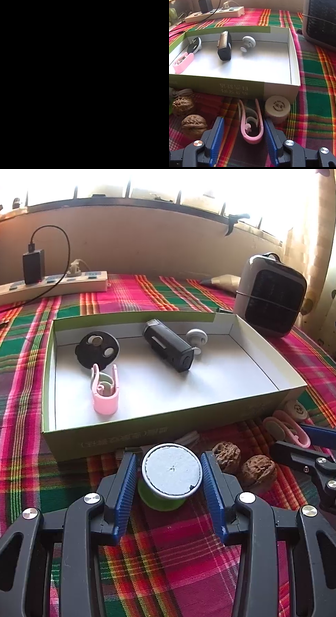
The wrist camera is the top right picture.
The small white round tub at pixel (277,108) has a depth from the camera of 4.7 in.
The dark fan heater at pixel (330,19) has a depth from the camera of 6.7 in.
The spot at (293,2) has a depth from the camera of 17.3 in.
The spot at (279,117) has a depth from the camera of 4.4 in.
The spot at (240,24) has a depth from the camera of 12.5 in.
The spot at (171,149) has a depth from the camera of 4.1 in.
